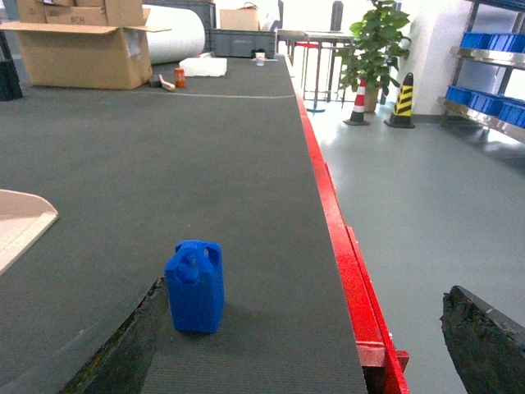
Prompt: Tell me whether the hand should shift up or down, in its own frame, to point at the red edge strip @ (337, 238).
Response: down

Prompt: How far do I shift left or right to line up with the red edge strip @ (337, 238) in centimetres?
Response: right by 9.2 cm

